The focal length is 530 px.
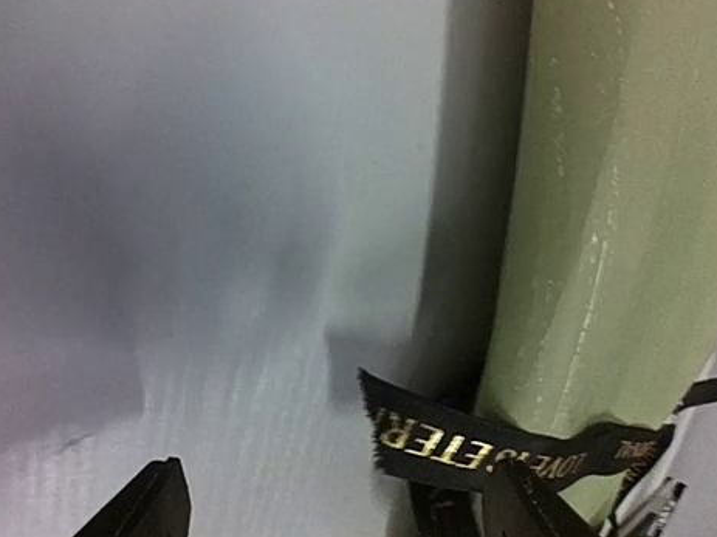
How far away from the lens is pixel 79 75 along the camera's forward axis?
84 millimetres

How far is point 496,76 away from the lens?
0.509 ft

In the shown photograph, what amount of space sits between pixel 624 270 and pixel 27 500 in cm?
17.5

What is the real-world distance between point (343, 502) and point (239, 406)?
0.06m

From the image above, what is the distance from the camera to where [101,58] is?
0.281ft

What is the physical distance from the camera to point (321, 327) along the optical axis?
13.8 cm

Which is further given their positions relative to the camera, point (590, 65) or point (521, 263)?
point (521, 263)

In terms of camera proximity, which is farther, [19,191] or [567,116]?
[567,116]

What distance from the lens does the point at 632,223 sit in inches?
5.67

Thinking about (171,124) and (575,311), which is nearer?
(171,124)

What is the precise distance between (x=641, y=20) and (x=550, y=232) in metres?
0.07

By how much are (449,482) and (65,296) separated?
117 mm

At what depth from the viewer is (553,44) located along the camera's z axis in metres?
0.13

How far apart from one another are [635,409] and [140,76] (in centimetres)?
20.9

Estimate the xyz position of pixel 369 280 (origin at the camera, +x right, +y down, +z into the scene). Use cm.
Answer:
(0.3, 0.3, 14.4)

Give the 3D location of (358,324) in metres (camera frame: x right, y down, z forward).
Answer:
(0.000, 0.015, 0.146)

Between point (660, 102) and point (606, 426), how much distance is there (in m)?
0.12

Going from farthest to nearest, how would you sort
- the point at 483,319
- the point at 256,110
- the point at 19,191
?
the point at 483,319
the point at 256,110
the point at 19,191

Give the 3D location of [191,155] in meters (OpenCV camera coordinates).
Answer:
(-0.035, -0.023, 0.103)

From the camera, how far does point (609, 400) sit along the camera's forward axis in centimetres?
17.7

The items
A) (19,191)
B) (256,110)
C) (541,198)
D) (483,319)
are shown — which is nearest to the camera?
(19,191)

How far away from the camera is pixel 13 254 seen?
0.280 ft

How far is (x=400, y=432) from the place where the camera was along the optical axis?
0.14 metres
